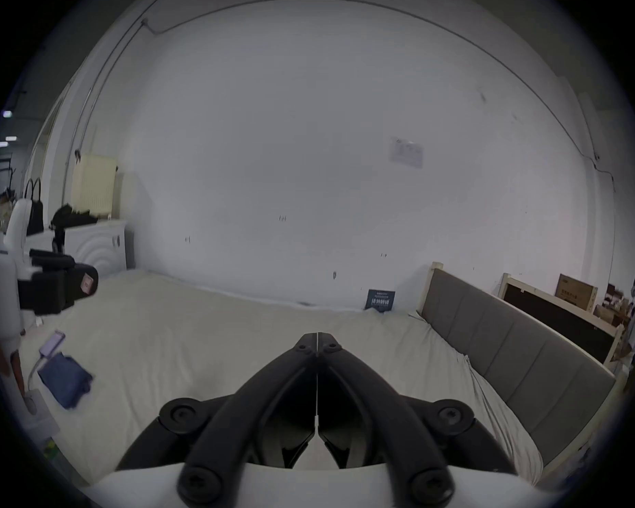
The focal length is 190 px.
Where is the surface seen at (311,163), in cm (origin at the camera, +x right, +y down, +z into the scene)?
(-3.5, -51.1, 101.8)

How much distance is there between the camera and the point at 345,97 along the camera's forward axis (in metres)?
0.930

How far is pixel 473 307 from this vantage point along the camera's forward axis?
62.9 cm

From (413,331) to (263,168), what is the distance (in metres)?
1.198

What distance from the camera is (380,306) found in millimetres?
1165

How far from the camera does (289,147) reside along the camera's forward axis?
3.285 feet

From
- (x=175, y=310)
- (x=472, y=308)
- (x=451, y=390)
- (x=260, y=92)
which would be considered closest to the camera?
(x=451, y=390)

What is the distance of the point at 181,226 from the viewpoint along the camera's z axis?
108.7cm

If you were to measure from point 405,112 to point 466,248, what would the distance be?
0.992 meters

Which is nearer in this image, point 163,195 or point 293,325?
point 293,325

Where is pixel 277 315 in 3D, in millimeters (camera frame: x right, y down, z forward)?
(-198, 302, 911)

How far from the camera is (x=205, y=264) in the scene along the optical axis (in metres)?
1.129

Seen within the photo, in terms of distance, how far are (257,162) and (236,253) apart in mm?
556

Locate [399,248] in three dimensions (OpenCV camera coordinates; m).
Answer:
(0.493, -0.032, 1.097)

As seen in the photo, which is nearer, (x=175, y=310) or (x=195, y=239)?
(x=175, y=310)

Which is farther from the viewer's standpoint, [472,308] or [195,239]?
[195,239]

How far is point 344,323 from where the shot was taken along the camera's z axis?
903 mm

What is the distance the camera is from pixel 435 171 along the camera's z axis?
1.008m

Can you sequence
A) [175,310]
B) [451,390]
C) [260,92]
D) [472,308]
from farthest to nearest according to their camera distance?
[260,92]
[175,310]
[472,308]
[451,390]

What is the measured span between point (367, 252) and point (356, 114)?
0.842 meters

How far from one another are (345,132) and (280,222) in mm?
653

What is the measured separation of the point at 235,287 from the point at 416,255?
1149 mm

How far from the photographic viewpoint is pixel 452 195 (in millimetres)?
1031
